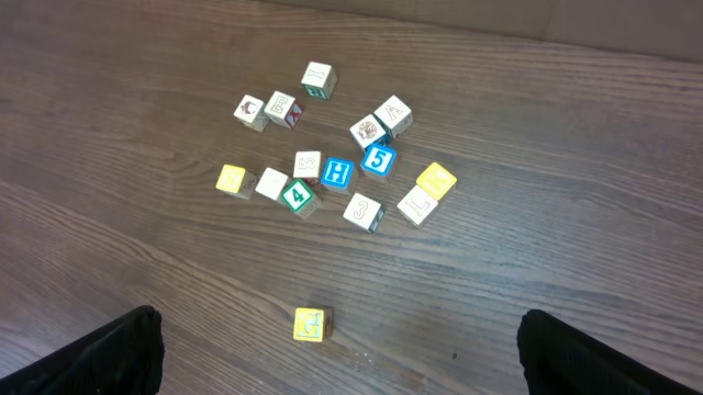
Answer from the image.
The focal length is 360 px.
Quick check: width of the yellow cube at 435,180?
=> 2.9 cm wide.
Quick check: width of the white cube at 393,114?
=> 3.8 cm wide.
